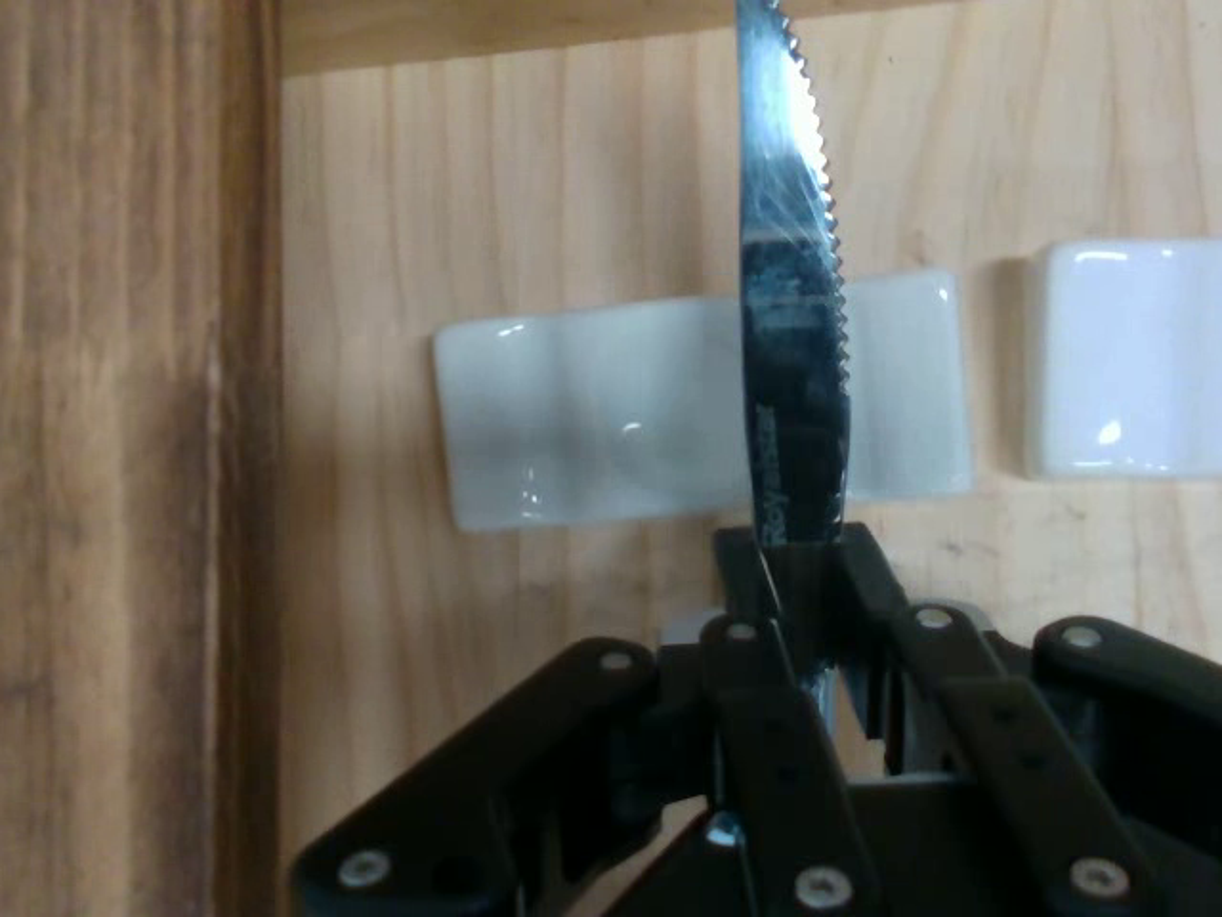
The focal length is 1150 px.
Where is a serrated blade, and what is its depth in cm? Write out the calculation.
Pixel: (785, 289)
Endpoints: (741, 274), (836, 270)
Apparent size = √((836 − 741)² + (274 − 270)²) = 95 px
Real size ≈ 1.4 cm
Distance from the camera = focal length × real size ÷ apparent size = 1150 × 1.4 ÷ 95 = 16.9 cm
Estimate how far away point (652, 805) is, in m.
0.143
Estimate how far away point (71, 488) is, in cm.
14.7
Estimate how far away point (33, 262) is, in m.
0.150
